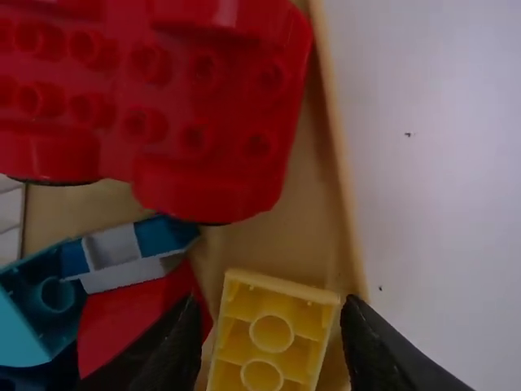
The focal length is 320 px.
Input: Find the gripper displacement, left-right and up-down in the camera view, that aligns it with the yellow block. [inches] Leave out the unit. Positive means left and down.
Output: (0.0, 0.3)
Input: The yellow block — depth in inches? Leave out the unit.
Output: 3.8
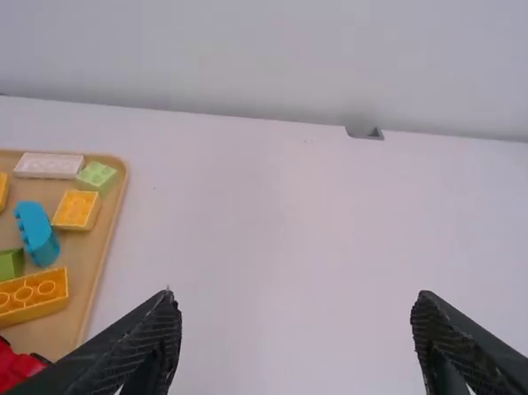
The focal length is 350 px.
Input: The blue block near (37, 233) — depth in inches? Leave out the unit.
Output: 12.4
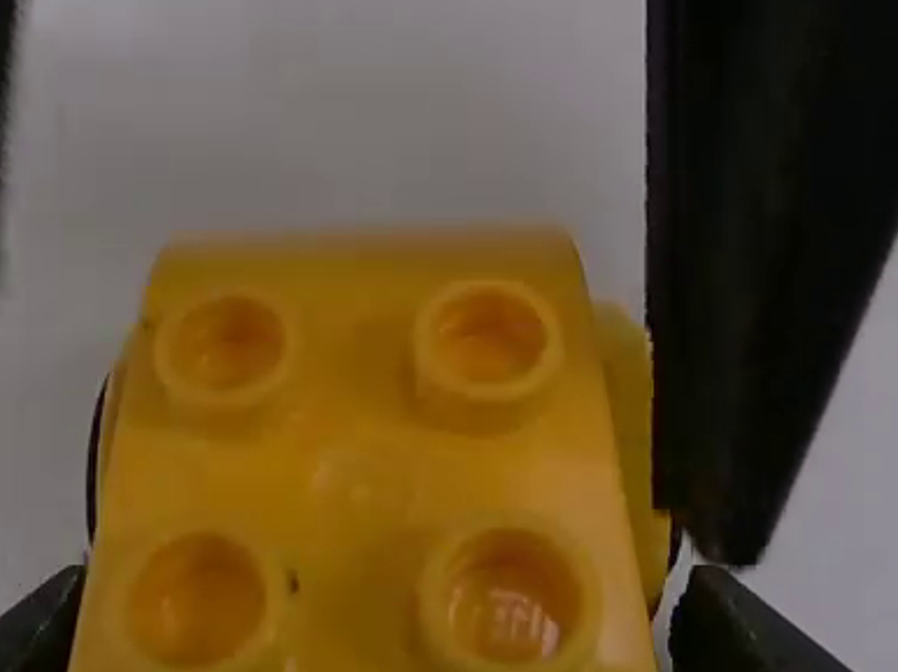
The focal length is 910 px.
Input: The yellow build — depth in inches? Leave out the unit.
Output: 2.3
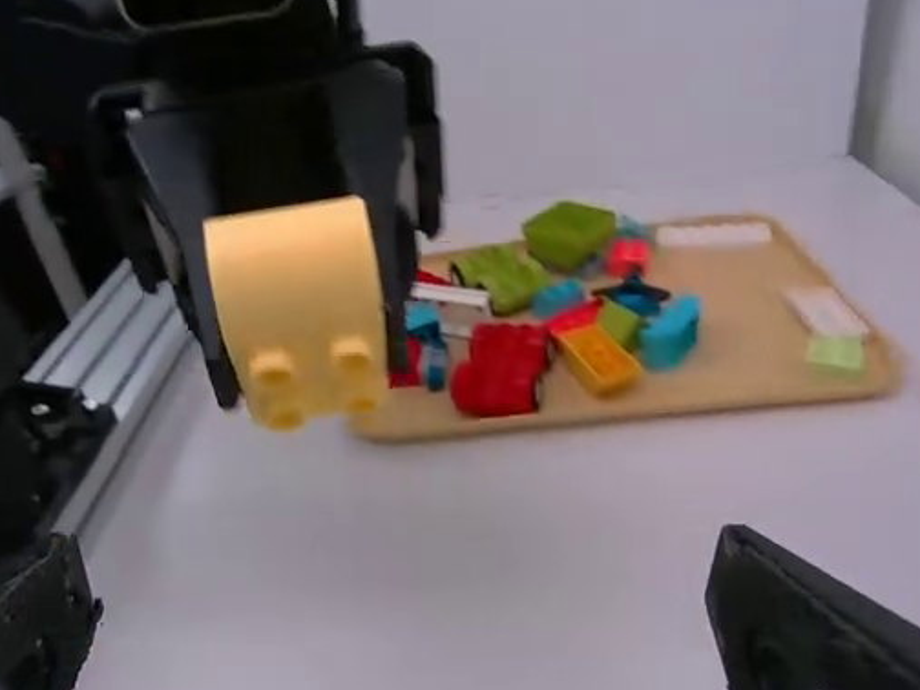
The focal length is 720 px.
Input: The block — depth in inches? Leave out the unit.
Output: 5.3
